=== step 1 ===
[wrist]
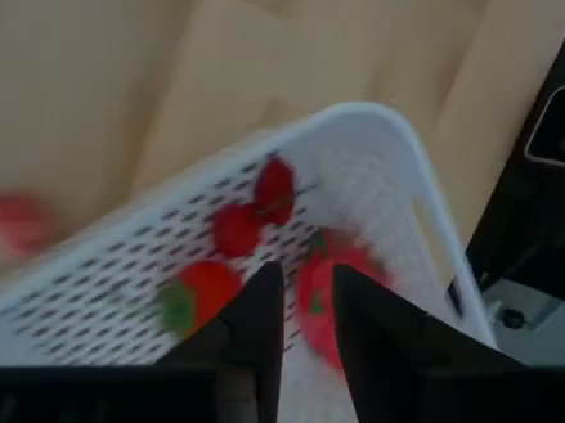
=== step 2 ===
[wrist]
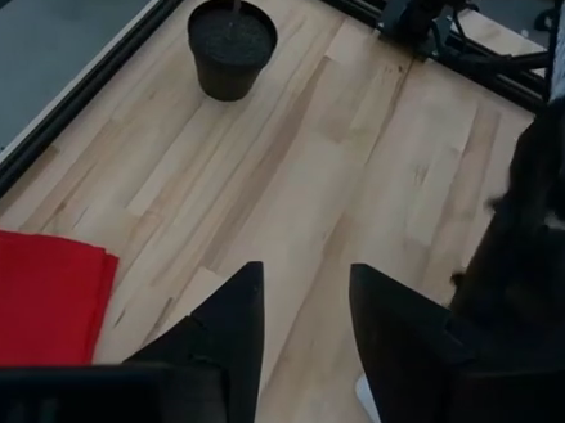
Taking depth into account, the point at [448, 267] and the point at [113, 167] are 18.9 inches apart.
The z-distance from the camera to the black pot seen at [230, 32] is 22.2 inches.
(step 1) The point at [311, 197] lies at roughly 8.2 inches from the camera.
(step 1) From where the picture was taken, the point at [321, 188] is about 8.0 inches away.
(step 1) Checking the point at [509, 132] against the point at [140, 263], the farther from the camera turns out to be the point at [509, 132].
